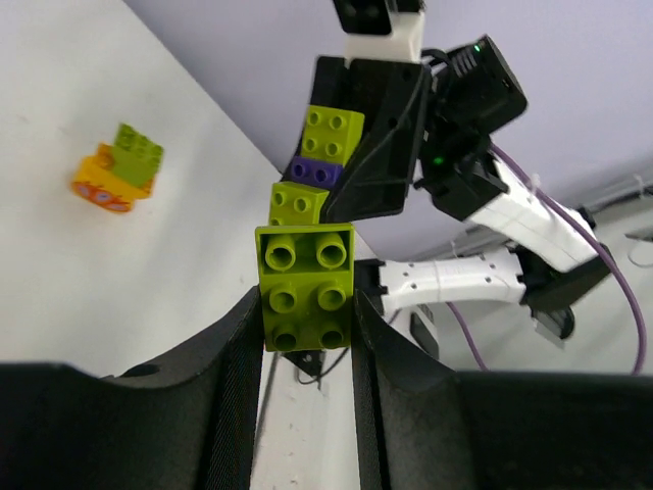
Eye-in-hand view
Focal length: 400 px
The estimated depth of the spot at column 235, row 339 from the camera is 96 mm.
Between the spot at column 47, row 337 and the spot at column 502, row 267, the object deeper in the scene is the spot at column 502, row 267.
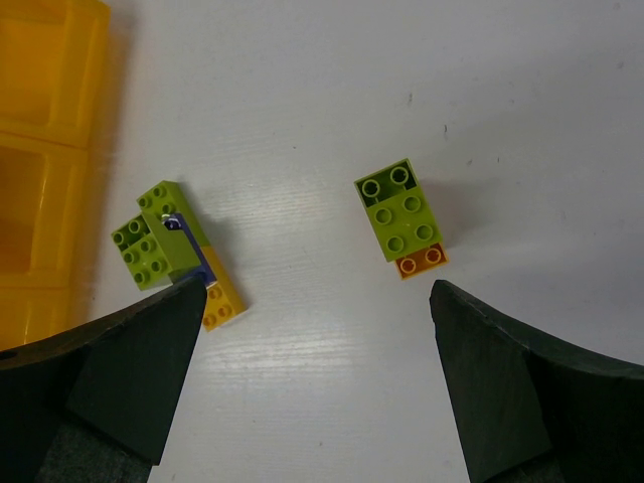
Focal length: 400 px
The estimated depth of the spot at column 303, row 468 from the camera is 325 mm.
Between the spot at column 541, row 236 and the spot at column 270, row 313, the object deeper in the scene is the spot at column 270, row 313.
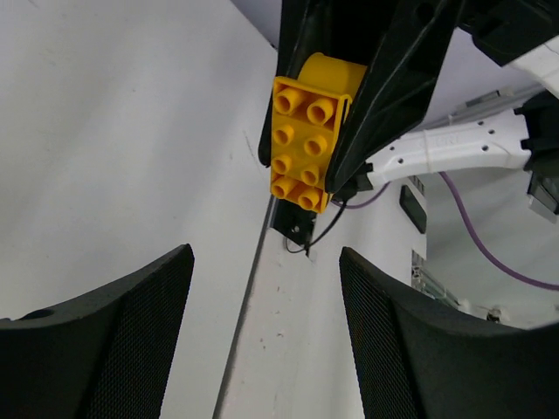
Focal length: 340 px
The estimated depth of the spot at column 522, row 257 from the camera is 1404 mm.
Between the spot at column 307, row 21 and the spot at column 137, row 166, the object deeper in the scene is the spot at column 137, row 166.
